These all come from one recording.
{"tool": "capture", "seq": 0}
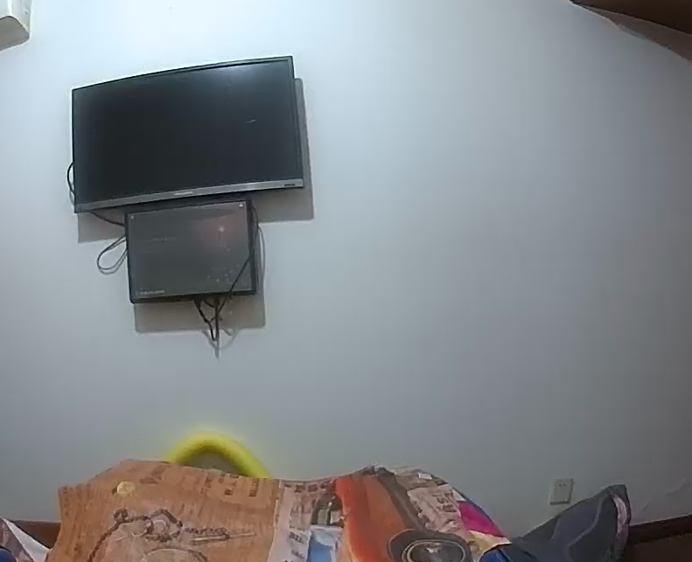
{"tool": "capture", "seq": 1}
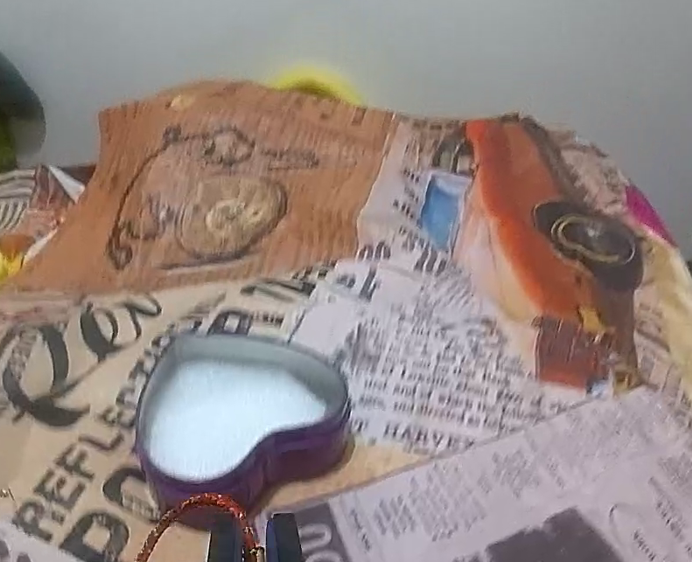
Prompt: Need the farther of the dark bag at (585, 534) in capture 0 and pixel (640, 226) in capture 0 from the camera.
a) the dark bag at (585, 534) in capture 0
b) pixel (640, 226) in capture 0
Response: b)

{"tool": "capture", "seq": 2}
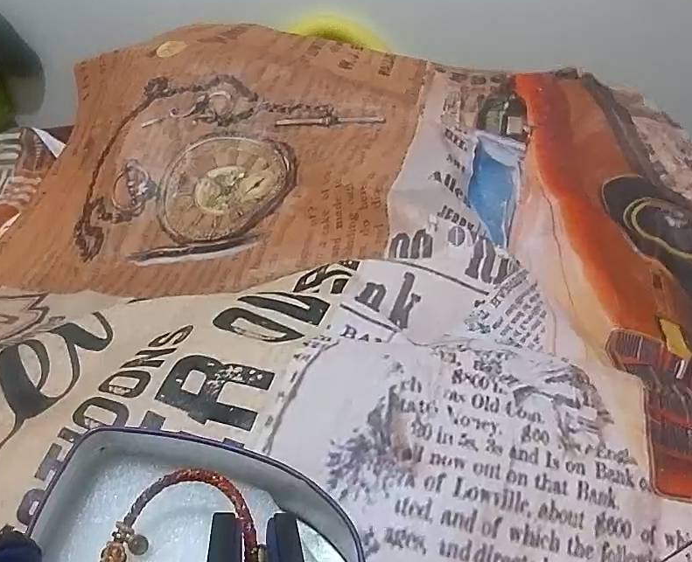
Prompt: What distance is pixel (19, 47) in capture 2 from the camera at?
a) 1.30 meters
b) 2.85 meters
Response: a)

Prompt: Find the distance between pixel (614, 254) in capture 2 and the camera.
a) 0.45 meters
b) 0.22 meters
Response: a)

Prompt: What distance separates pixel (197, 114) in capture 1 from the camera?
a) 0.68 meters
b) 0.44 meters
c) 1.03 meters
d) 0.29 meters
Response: a)

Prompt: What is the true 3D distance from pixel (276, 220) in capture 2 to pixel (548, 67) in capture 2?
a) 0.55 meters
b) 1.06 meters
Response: b)

